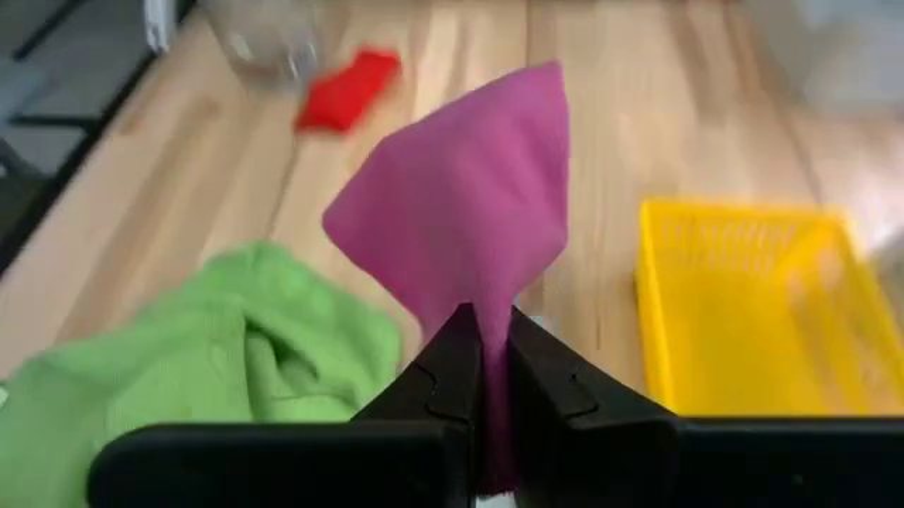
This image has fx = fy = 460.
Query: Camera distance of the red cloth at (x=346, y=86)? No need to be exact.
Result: About 41 cm.
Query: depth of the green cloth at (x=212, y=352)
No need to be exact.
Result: About 23 cm.
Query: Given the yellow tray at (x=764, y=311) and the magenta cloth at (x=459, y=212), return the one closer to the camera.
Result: The magenta cloth.
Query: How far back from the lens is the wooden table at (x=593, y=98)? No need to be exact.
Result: About 40 cm.
